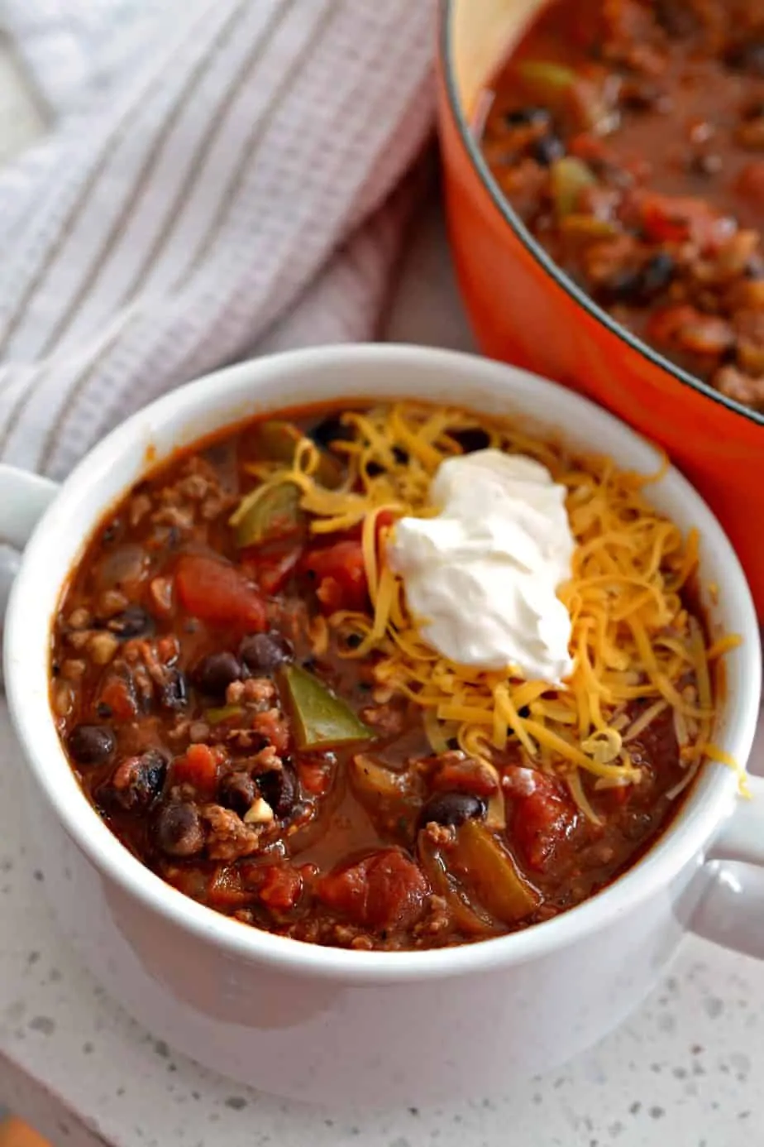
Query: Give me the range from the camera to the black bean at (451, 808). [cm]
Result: 36.8 cm
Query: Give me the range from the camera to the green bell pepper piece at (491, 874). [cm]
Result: 36.5 cm
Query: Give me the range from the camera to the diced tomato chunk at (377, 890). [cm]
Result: 36.2 cm
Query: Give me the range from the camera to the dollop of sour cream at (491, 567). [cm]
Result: 39.1 cm
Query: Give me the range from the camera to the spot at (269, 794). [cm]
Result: 37.1 cm
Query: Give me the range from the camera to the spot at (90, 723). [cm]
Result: 38.0 cm
